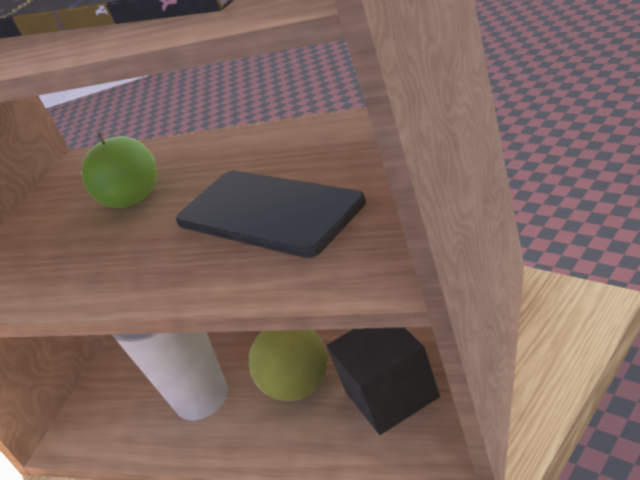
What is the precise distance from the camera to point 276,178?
0.578 m

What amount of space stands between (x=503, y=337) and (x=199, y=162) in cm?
29.4

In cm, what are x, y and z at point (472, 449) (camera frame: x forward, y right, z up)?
(49.4, 9.9, -13.7)

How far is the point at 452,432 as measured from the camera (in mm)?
574

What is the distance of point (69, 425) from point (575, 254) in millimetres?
1224

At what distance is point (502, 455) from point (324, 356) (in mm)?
165

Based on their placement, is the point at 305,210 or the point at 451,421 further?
the point at 451,421

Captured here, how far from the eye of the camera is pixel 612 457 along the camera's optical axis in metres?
1.234

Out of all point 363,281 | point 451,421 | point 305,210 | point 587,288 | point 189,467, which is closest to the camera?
point 363,281

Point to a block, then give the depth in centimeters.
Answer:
(384,374), 56.5 centimeters

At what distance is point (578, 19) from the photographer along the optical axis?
252.2 cm

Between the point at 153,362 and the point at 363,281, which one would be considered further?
the point at 153,362

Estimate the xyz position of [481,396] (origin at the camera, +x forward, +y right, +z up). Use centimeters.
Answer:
(48.8, 10.4, -10.1)

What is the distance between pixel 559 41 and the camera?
243.9 centimetres

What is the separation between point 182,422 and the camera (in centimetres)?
66.9

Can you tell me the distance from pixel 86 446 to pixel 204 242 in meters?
0.258

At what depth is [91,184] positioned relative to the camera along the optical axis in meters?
0.602

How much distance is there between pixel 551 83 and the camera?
224.3 cm

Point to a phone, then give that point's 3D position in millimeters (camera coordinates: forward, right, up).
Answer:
[272,212], at (541, -34, 20)
